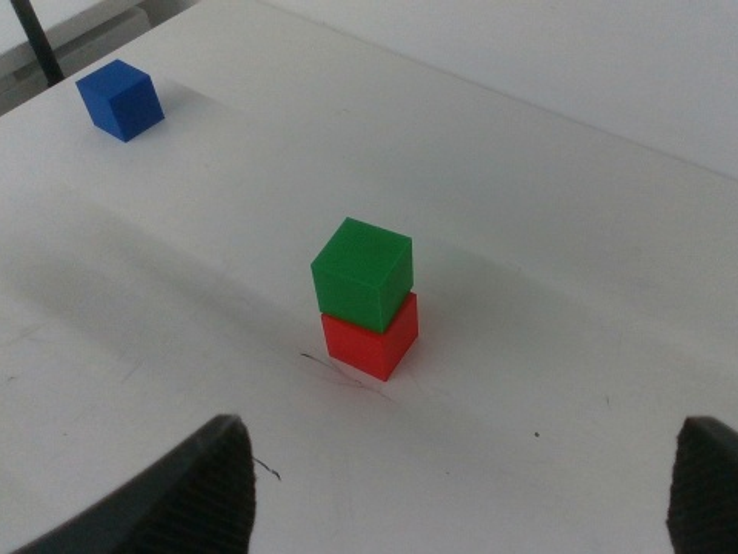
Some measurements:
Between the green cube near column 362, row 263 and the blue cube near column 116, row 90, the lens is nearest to the green cube.
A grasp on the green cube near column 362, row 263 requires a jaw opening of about 0.07 m.
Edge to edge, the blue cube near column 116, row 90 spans 0.07 m.
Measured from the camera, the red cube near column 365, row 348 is 0.50 m away.
